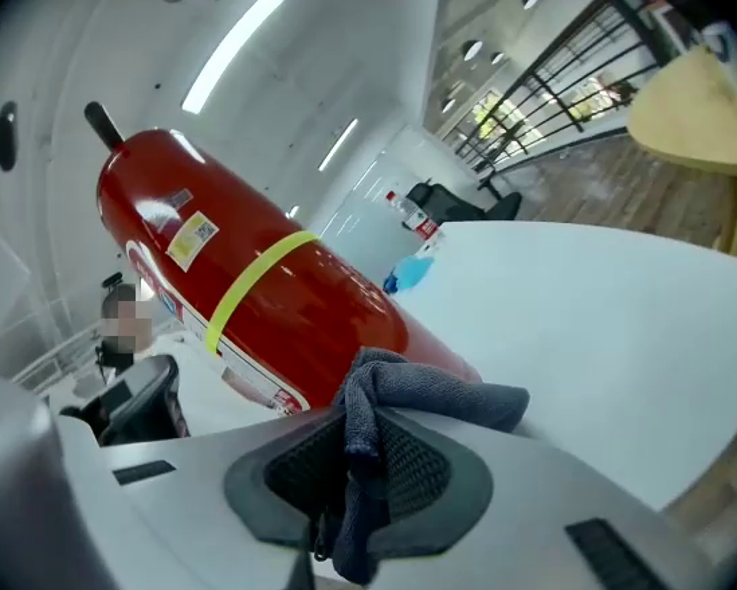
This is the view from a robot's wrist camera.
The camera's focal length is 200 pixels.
Estimate the distance from the camera to the point at (462, 202). Measure in meters. Around 1.60 meters.
what's the real distance the point at (338, 249) to the point at (329, 362)
Measure in meters. 5.64 meters
From where this photo was taken, how far away is the point at (526, 161)? Measure in meters. Maybe 2.58 meters.
Can you see whether the point at (231, 280) or the point at (338, 249) is farther from the camera? That would be the point at (338, 249).
What's the depth to the point at (426, 198)? Measure in meters. Somewhere near 1.75 meters.
How far away from the viewer does the point at (329, 362) sit? Measure in meters. Somewhere near 0.11 meters.
